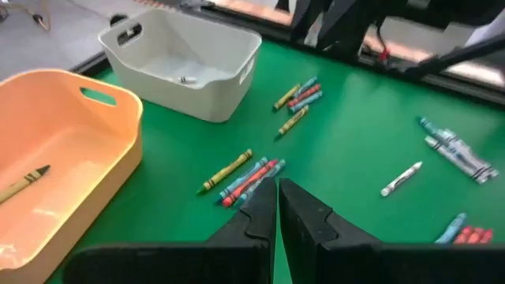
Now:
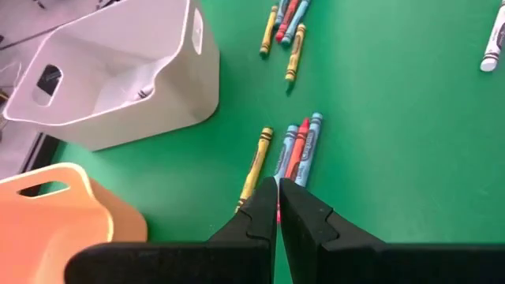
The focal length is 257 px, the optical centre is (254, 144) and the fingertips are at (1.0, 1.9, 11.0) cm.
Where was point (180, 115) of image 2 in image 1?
[203, 110]
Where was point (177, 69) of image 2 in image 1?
[224, 86]
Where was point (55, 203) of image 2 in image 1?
[94, 109]
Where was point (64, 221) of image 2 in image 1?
[84, 123]
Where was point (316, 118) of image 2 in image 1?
[281, 163]
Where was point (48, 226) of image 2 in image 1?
[72, 119]
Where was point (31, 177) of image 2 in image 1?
[95, 84]
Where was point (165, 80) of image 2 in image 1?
[213, 86]
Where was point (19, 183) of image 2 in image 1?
[84, 82]
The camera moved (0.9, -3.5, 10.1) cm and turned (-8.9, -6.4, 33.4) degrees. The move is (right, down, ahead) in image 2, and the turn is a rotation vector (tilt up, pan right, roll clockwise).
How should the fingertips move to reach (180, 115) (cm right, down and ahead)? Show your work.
In image 1: (203, 110)
Lens distortion: small
Without the rotation = (203, 110) rotated by (8.9, 6.4, -33.4) degrees = (208, 98)
Disparity in x = 208 − 180 = 28 px
Pixels from centre = 208 − 254 = -46 px
Depth = (focal length × move right − pixels from centre × move ahead) ÷ disparity = (257 × 0.9 − (-46) × 10.1) ÷ 28 = (231.3 − (-464.6)) ÷ 28 = 695.9 ÷ 28 = 24.9 cm
Right of the camera = (x − centre x) × depth ÷ focal length = (180 − 254) × 24.9 ÷ 257 = -7.2 cm
Down from the camera = (y − centre y) × depth ÷ focal length = (115 − 144) × 24.9 ÷ 257 = -2.8 cm
From the fingertips = (right, down, depth) − fingertips = (-7.2, -2.8, 24.9) − (1.0, 1.9, 11.0) = (-8.2, -4.7, 13.9) cm
Between the fingers? no
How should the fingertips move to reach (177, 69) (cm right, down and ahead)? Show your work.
In image 1: (224, 86)
Lens distortion: small
Without the rotation = (224, 86) rotated by (8.9, 6.4, -33.4) degrees = (211, 65)
Disparity in x = 211 − 177 = 34 px
Pixels from centre = 211 − 254 = -43 px
Depth = (focal length × move right − pixels from centre × move ahead) ÷ disparity = (257 × 0.9 − (-43) × 10.1) ÷ 34 = (231.3 − (-434.3)) ÷ 34 = 665.6 ÷ 34 = 19.6 cm
Right of the camera = (x − centre x) × depth ÷ focal length = (177 − 254) × 19.6 ÷ 257 = -5.9 cm
Down from the camera = (y − centre y) × depth ÷ focal length = (69 − 144) × 19.6 ÷ 257 = -5.7 cm
From the fingertips = (right, down, depth) − fingertips = (-5.9, -5.7, 19.6) − (1.0, 1.9, 11.0) = (-6.9, -7.6, 8.6) cm
Between the fingers? no
